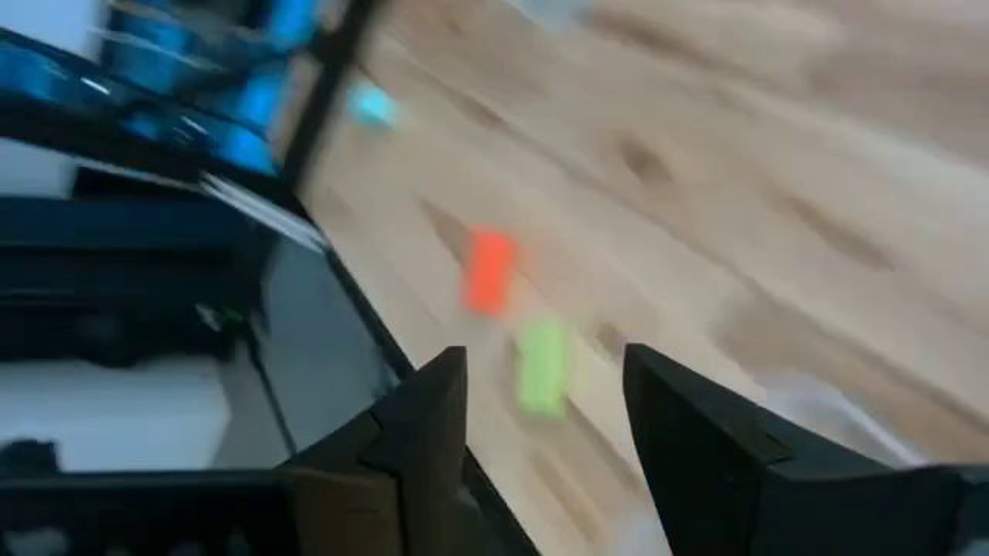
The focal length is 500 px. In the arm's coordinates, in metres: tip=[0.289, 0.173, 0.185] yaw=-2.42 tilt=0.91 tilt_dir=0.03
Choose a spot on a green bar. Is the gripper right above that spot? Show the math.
Green bar: at (540, 368)
Spot straight below the gripper: (810, 365)
Offset right in the picture ≈ -0.162 m
Offset up in the picture ≈ -0.003 m
Picture right, in the arm's axes = (cos(yaw), sin(yaw)) = (cos(-2.42), sin(-2.42)) = (-0.751, -0.661)
Picture up, in the arm's axes = (-sin(yaw), cos(yaw)) = (0.661, -0.751)
Move = offset right × picture right + offset up × picture up = -0.162 × (-0.751, -0.661) + (-0.003) × (0.661, -0.751) = (0.120, 0.109) m
New position = tip + move = (0.289, 0.173) + (0.120, 0.109) = (0.409, 0.282) m
Length of the move = √(0.120² + 0.109²) = 0.162 m
Lined up (within 0.02 m)? 0.162 ≥ 0.02, so no
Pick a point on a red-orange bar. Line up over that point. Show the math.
Red-orange bar: at (490, 271)
Spot straight below the gripper: (810, 365)
Offset right in the picture ≈ -0.207 m
Offset up in the picture ≈ 0.070 m
Picture right, in the arm's axes = (cos(yaw), sin(yaw)) = (cos(-2.42), sin(-2.42)) = (-0.751, -0.661)
Picture up, in the arm's axes = (-sin(yaw), cos(yaw)) = (0.661, -0.751)
Move = offset right × picture right + offset up × picture up = -0.207 × (-0.751, -0.661) + 0.070 × (0.661, -0.751) = (0.202, 0.084) m
New position = tip + move = (0.289, 0.173) + (0.202, 0.084) = (0.491, 0.257) m
Length of the move = √(0.202² + 0.084²) = 0.219 m
Lined up already (within 0.02 m)? 0.219 ≥ 0.02, so no
